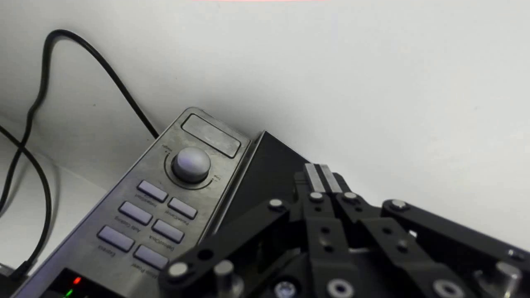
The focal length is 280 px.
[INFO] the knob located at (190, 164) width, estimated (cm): 3.2
